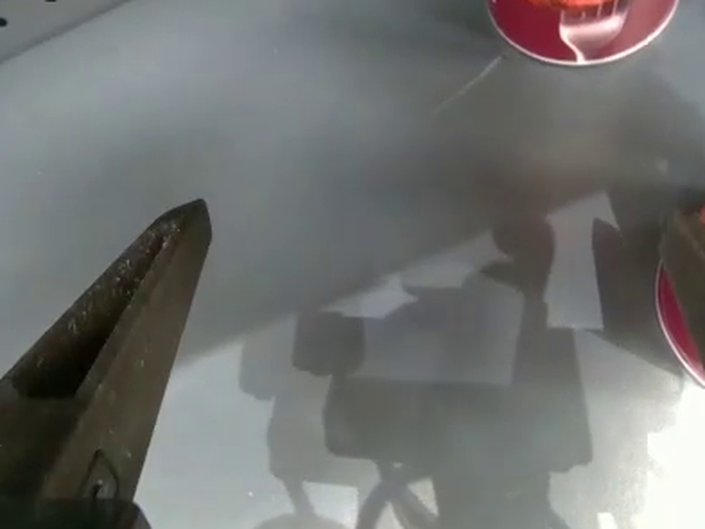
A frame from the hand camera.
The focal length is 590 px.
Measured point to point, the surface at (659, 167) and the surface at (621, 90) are 1.2 inches apart.
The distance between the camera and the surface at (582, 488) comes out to 6.4 inches.
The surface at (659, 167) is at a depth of 7.3 inches.
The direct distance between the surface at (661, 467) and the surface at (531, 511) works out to 1.5 inches.
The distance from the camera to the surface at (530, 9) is 7.5 inches.
